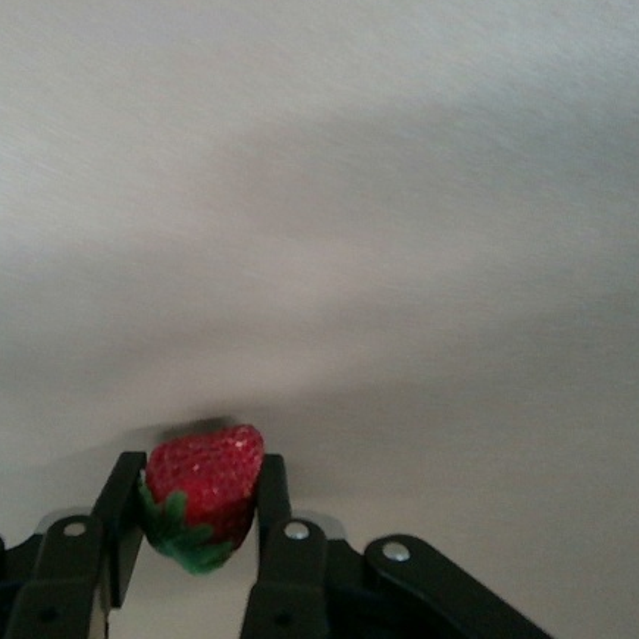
the strawberry at [200, 495] est. width ... 29 mm
sensor-to-strawberry at [200, 495] distance ... 130 mm
